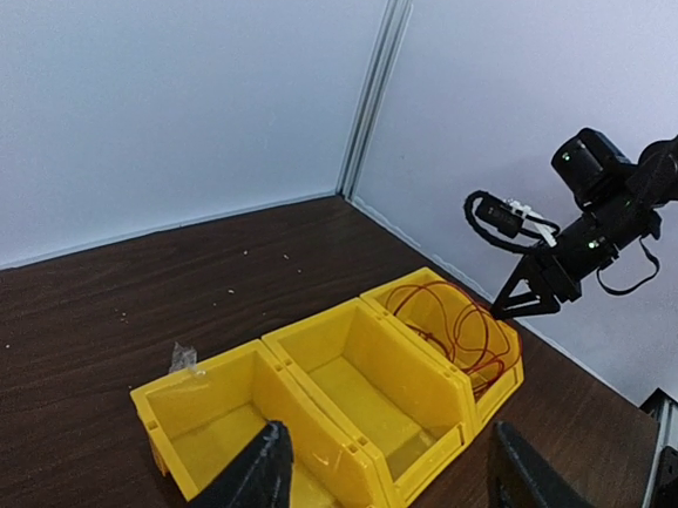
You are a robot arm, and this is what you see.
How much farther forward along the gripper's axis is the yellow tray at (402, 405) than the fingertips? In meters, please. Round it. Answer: 0.21 meters
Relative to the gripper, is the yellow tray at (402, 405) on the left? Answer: no
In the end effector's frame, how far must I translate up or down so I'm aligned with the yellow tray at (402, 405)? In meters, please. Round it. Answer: 0.22 meters down
